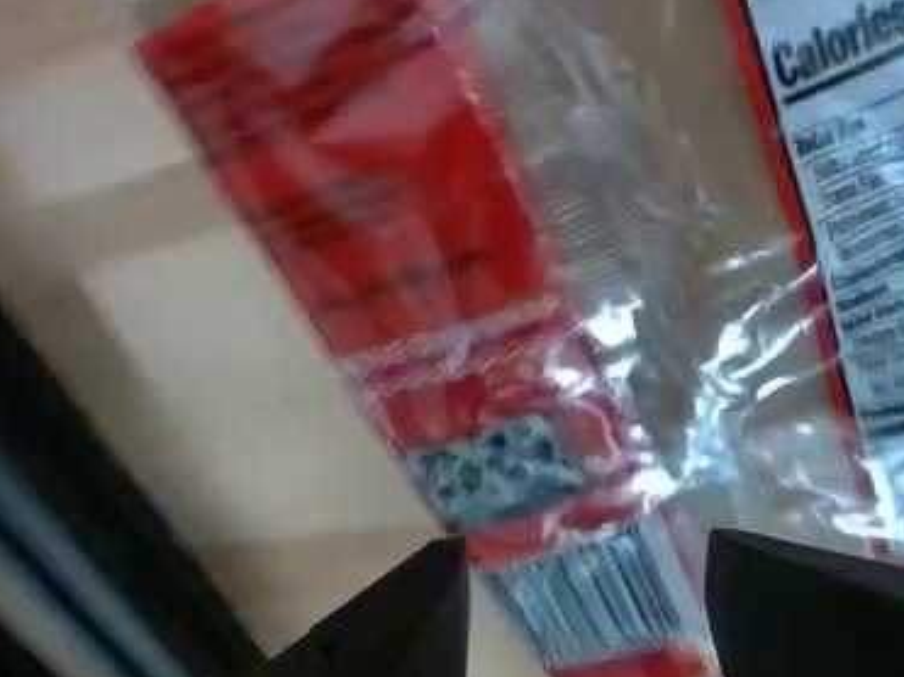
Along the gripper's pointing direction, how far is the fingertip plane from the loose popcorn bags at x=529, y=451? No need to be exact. approx. 7 cm
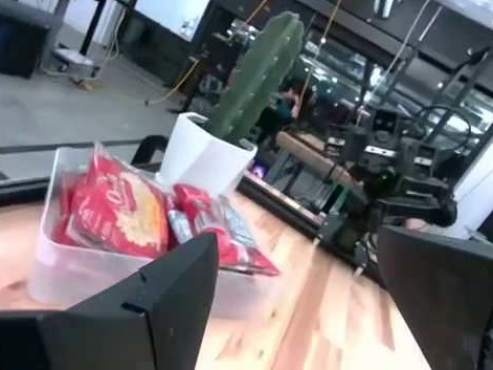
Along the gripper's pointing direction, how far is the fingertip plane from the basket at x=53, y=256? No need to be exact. approx. 13 cm
